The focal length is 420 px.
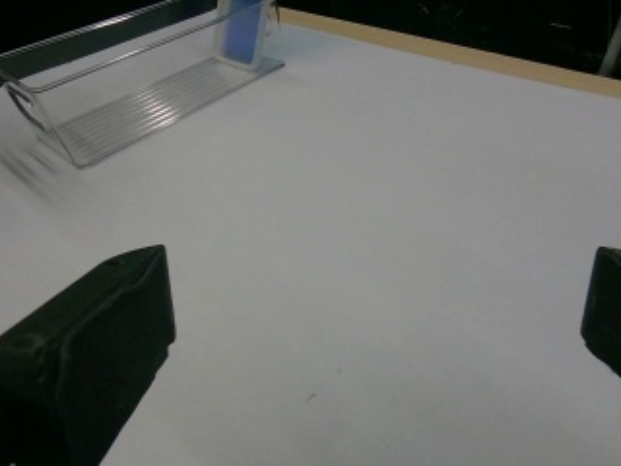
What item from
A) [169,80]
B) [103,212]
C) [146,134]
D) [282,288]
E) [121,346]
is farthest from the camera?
[169,80]

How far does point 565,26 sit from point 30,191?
1.81m

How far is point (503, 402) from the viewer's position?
19.2 cm

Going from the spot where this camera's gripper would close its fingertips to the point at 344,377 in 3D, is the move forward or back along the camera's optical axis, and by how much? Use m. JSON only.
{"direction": "forward", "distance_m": 0.100}

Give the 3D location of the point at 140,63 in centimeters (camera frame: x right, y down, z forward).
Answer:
(-17.0, -17.1, 43.5)

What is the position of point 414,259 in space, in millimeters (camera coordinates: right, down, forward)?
(65, 16, 260)

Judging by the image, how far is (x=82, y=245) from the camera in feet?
0.99

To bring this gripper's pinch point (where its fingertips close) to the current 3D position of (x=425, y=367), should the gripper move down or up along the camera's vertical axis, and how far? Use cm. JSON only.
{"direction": "down", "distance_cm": 6.2}

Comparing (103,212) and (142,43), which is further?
(142,43)

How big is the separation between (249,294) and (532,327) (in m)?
0.16

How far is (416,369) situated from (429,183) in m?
0.15

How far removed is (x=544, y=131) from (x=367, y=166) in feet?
0.51

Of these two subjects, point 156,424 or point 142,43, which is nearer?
point 156,424

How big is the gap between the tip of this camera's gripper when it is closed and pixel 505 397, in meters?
0.13

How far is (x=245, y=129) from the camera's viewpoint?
392 mm

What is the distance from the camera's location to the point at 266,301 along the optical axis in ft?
0.82

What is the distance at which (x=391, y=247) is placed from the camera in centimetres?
26.9

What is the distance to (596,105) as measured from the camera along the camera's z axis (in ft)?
1.19

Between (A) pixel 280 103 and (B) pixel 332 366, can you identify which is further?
(A) pixel 280 103

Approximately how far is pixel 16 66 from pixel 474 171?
394 mm

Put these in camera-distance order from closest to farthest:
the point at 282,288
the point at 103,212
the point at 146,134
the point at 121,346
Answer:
the point at 121,346
the point at 282,288
the point at 103,212
the point at 146,134

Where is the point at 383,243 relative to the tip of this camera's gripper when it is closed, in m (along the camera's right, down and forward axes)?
(0.031, 0.001, 0.161)

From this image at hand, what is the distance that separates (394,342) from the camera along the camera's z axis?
222 mm

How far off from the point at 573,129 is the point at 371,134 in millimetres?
171

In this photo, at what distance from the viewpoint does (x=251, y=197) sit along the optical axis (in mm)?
321

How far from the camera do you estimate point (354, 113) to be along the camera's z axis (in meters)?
0.39

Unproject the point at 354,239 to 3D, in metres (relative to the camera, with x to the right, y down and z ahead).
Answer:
(0.029, 0.004, 0.278)
